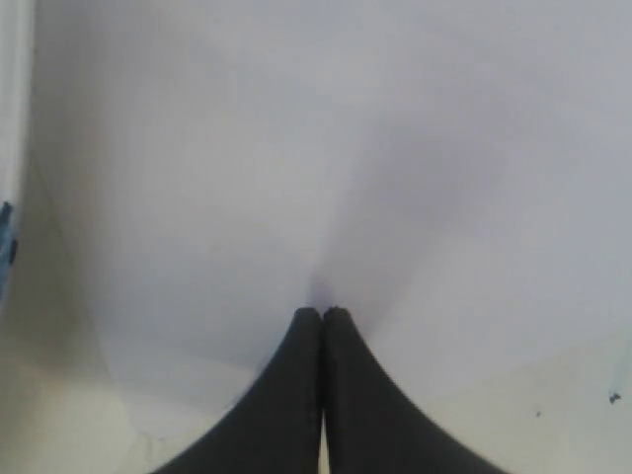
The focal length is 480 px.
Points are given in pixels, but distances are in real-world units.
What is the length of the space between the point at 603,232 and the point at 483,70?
0.181 ft

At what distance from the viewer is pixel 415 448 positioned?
0.211 ft

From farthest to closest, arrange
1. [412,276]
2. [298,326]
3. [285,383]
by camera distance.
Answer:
1. [412,276]
2. [298,326]
3. [285,383]

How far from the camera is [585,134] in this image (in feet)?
0.431

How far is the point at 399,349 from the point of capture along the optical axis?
12.8 cm

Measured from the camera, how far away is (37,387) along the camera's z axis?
117 mm

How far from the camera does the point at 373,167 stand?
12.4 centimetres

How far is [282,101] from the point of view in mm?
121

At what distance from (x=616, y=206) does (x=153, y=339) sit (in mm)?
127

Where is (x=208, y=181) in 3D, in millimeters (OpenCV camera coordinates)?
(-26, -9, 119)

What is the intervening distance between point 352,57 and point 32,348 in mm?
103

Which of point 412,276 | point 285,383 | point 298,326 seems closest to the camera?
point 285,383

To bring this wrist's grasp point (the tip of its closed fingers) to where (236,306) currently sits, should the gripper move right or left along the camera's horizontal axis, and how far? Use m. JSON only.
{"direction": "left", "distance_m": 0.021}

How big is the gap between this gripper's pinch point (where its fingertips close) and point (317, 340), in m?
0.022

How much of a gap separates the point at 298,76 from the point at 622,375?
122 millimetres

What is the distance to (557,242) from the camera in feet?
0.433

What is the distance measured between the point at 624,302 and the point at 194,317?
0.116 metres

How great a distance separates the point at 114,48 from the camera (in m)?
0.116

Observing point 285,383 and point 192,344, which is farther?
point 192,344

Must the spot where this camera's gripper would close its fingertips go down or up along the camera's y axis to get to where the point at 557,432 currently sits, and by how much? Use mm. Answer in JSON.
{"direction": "down", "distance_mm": 28}

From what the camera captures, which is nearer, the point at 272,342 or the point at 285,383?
the point at 285,383

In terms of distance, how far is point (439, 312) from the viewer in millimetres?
129

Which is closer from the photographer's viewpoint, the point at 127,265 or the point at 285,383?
the point at 285,383

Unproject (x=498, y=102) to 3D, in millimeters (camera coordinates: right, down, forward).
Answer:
(48, -30, 128)

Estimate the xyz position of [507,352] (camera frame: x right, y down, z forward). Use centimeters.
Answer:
(5.2, 3.7, 13.2)

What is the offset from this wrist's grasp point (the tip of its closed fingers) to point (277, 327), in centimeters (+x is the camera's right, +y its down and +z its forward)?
(-1.1, -0.4, 0.3)
